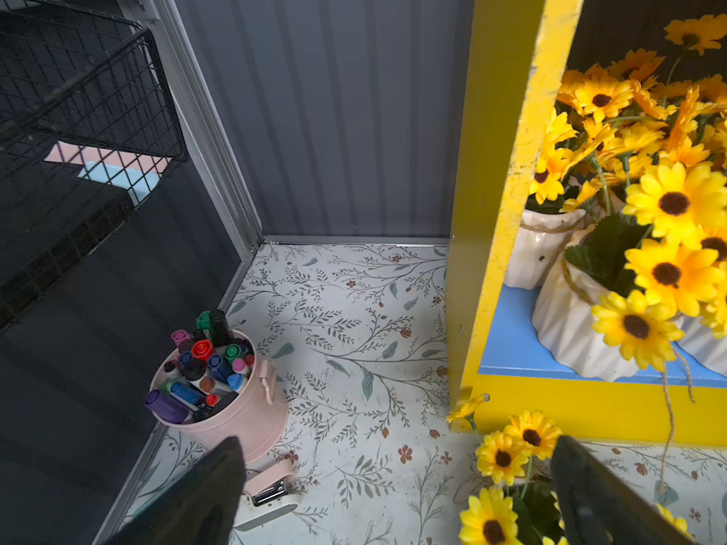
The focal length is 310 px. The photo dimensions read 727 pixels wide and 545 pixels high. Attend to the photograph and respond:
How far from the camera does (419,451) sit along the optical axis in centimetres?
34.3

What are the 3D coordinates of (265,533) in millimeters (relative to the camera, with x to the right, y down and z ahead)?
(-93, 238, 317)

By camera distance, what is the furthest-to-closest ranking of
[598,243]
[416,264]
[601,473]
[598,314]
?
[416,264], [598,243], [598,314], [601,473]

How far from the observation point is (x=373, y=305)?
485 millimetres

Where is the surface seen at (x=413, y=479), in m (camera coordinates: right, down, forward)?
(0.054, 0.204, 0.327)

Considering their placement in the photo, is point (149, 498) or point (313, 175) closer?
point (149, 498)

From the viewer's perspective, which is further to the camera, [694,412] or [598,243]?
[694,412]

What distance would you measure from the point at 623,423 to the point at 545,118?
0.364 meters

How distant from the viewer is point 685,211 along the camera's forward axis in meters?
0.133

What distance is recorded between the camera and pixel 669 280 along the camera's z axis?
140 millimetres

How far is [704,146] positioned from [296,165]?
0.500m

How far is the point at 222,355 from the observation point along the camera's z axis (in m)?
0.301

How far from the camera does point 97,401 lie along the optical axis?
1.226ft

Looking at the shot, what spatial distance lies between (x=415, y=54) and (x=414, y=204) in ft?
0.720

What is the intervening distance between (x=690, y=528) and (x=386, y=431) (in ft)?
0.997

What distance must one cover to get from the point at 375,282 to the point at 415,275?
0.221ft

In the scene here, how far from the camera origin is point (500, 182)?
147mm

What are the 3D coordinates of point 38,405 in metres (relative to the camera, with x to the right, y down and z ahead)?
(-0.299, 0.116, 0.326)

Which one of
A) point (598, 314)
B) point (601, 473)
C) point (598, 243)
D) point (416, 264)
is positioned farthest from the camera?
point (416, 264)

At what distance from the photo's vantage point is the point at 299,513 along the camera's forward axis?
0.323m

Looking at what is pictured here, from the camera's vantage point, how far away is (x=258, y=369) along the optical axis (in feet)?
1.035

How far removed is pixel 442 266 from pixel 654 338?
15.67 inches

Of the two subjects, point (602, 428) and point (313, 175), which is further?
point (313, 175)
